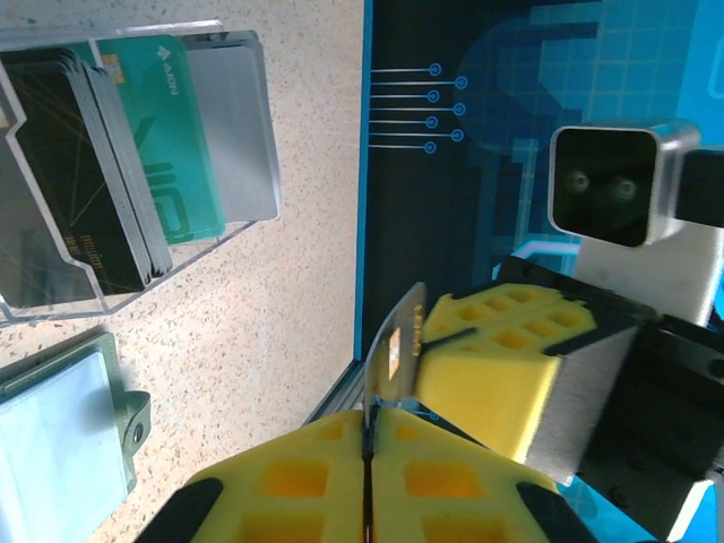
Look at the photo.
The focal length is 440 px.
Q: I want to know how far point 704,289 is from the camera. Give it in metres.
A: 0.152 metres
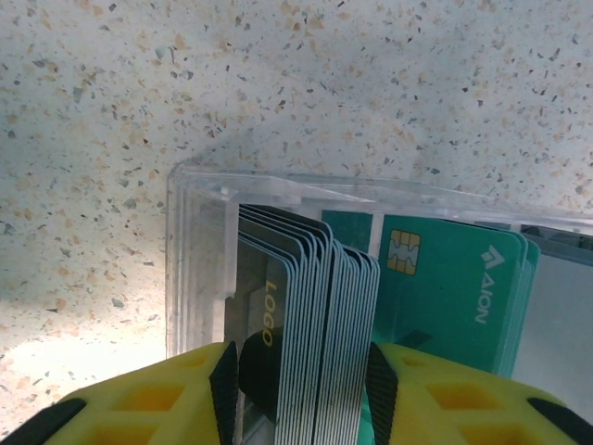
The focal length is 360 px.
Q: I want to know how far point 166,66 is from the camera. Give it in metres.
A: 0.112 metres
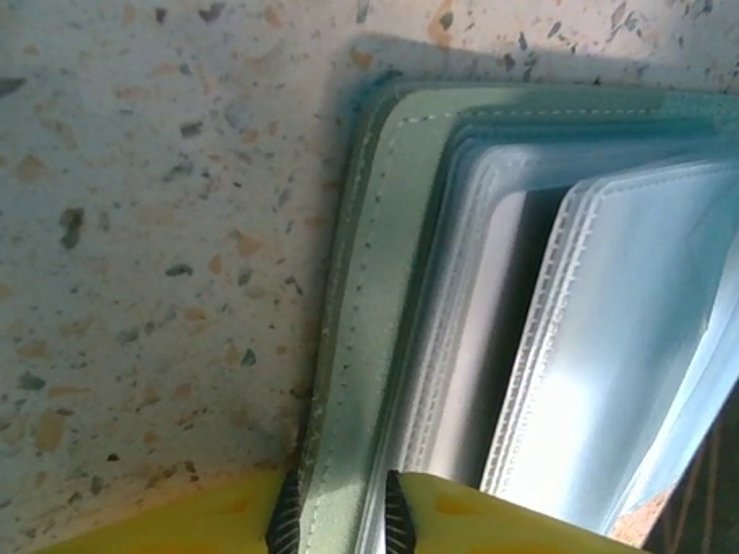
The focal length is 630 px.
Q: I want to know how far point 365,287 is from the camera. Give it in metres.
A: 0.081 metres
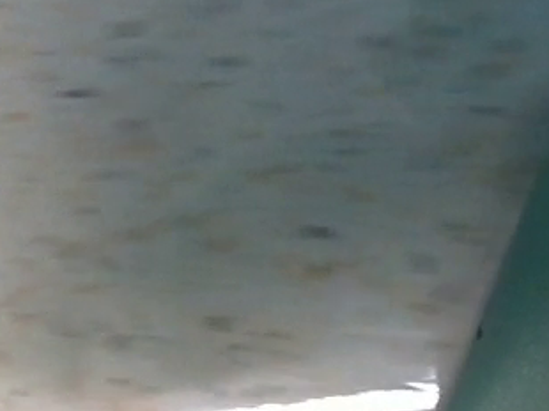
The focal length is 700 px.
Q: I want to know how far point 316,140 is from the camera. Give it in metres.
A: 0.090 metres
